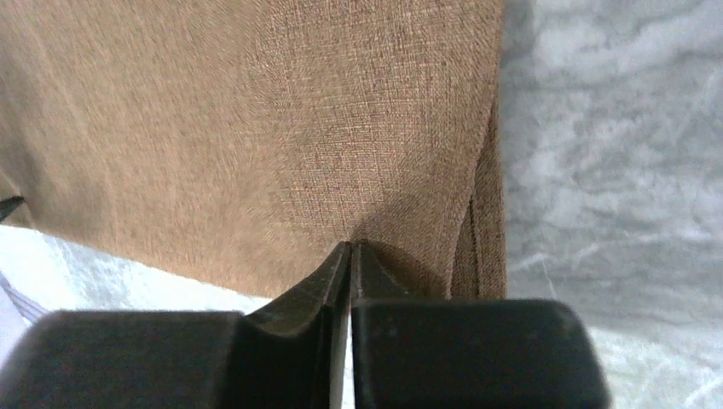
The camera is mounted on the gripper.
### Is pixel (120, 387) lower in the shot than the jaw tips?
yes

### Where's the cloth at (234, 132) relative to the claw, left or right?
left

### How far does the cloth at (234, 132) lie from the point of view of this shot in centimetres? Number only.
16.1

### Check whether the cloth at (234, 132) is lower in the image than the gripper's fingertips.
no

